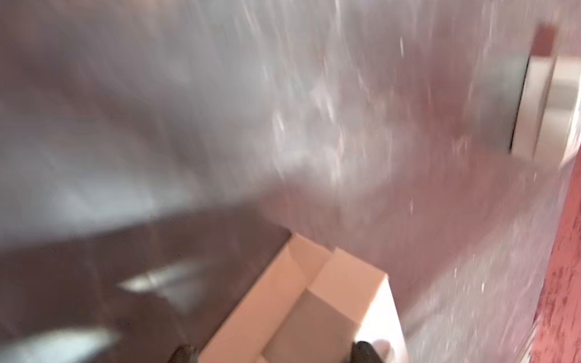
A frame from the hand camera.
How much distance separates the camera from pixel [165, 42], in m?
0.08 m
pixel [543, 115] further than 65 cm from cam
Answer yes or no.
No
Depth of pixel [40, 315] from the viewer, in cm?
8 cm
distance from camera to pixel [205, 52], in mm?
90 mm
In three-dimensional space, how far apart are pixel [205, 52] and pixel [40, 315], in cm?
6 cm
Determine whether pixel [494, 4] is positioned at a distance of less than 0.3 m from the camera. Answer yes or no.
Yes
